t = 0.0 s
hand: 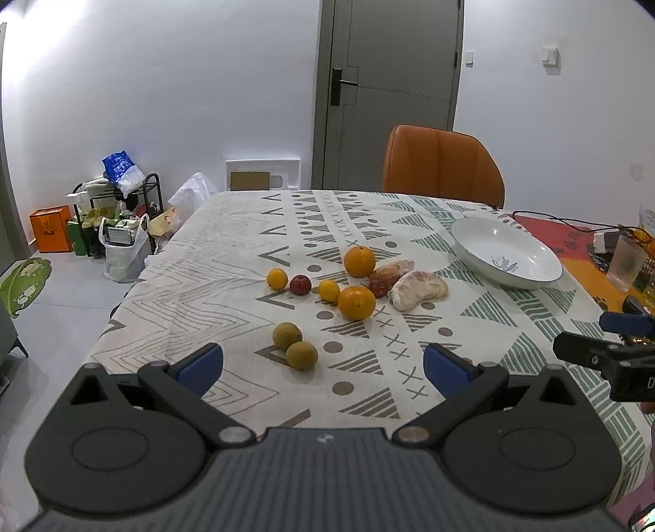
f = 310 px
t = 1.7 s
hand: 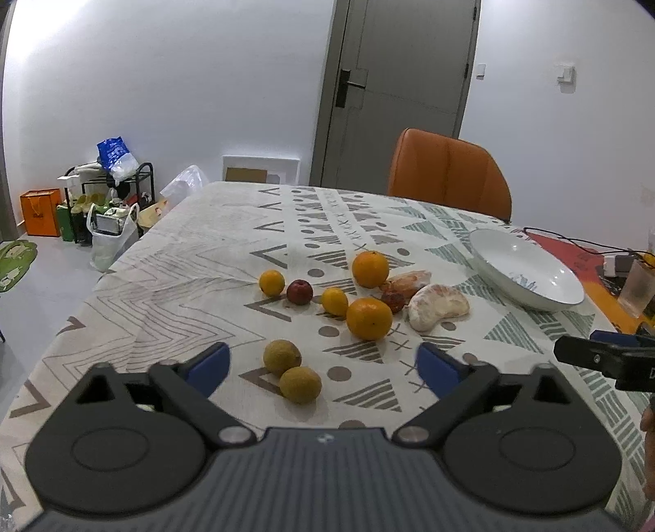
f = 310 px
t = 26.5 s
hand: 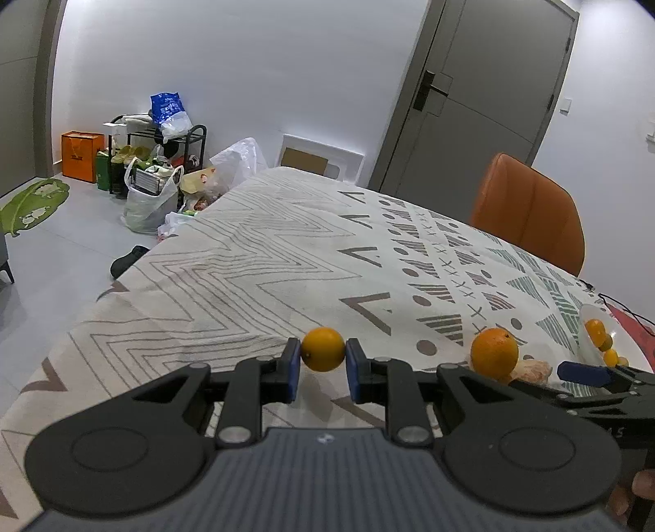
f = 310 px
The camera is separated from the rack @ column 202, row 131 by 1.54 m.
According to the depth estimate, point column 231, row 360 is 0.17 m from the camera.
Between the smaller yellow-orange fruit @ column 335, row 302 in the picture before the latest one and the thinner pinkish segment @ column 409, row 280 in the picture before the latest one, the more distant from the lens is the thinner pinkish segment.
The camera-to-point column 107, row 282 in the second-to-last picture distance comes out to 0.26 m.
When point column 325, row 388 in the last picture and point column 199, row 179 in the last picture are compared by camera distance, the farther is point column 199, row 179 in the last picture.
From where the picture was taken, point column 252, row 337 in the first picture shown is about 0.29 m away.
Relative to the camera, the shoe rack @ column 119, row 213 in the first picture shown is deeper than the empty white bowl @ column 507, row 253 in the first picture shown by 1.09 m.
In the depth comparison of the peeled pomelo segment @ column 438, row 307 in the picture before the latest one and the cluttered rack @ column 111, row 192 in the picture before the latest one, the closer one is the peeled pomelo segment.
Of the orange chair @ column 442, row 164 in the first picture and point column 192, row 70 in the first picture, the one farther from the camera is point column 192, row 70 in the first picture.
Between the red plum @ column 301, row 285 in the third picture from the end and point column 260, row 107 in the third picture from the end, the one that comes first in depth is the red plum @ column 301, row 285 in the third picture from the end.
